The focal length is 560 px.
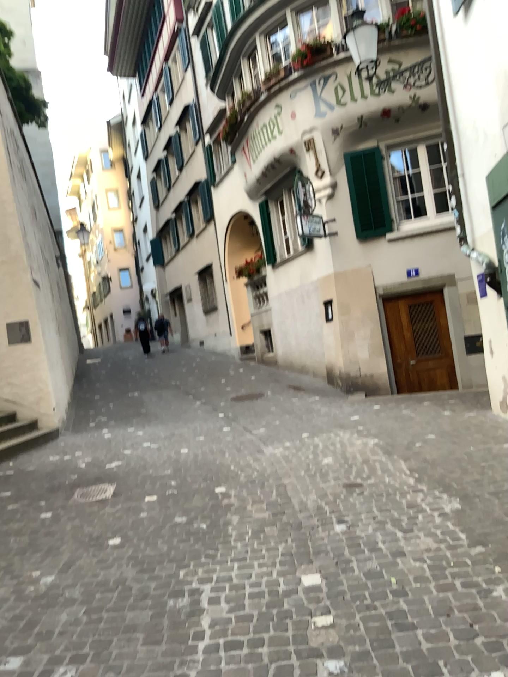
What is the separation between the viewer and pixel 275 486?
4.69 metres

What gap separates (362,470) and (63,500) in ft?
8.41

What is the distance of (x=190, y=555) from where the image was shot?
337 centimetres

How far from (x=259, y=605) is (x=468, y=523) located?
4.57ft

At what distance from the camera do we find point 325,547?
326 cm

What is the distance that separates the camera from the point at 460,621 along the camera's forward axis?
2352mm

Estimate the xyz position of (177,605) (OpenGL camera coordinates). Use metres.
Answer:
(-0.37, -1.34, -2.76)

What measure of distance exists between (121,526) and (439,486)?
7.49ft

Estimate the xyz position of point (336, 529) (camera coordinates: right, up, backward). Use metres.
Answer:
(0.52, -1.24, -3.53)

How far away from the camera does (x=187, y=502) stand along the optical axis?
4.46 metres

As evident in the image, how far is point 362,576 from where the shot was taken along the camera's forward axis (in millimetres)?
2828

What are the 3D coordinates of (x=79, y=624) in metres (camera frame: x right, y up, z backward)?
(-0.82, -1.39, -2.67)

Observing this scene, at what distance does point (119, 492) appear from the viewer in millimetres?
4914

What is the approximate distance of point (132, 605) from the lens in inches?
111

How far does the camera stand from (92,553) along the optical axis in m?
3.55
